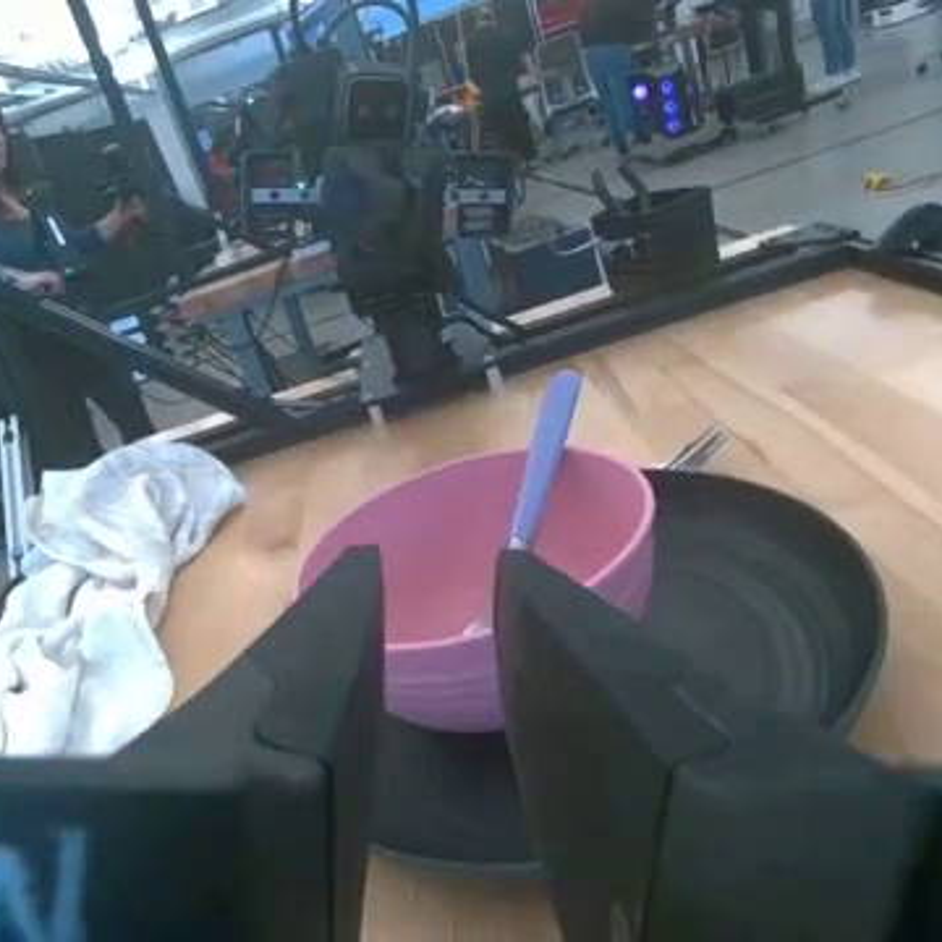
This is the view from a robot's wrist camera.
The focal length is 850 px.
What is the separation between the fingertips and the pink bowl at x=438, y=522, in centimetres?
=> 30.5
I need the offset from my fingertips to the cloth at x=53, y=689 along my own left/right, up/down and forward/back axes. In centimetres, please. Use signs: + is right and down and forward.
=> (-18.1, +22.2, +30.0)
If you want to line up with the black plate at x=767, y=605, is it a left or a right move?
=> right
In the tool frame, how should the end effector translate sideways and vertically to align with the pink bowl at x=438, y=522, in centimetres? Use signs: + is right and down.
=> (+2.7, +11.3)
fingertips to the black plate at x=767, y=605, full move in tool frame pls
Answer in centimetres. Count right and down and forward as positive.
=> (+15.5, +11.6, +20.7)
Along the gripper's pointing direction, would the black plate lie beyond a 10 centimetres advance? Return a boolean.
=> True
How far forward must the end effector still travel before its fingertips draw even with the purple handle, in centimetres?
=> 26.9
